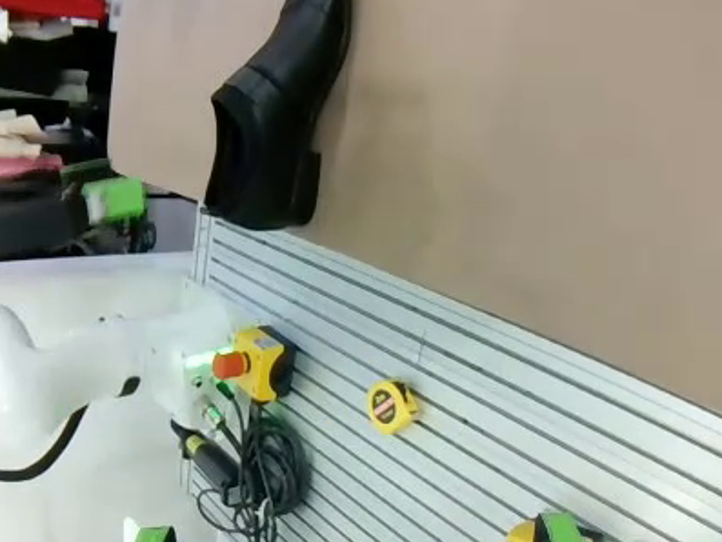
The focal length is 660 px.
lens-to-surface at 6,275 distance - 1.865 metres.
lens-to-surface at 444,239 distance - 0.504 metres.
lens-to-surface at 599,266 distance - 0.406 metres.
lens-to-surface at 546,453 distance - 0.596 metres.
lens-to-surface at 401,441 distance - 0.747 metres.
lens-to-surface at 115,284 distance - 2.073 metres.
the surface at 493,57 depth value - 0.457 metres.
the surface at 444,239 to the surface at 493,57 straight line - 0.143 metres.
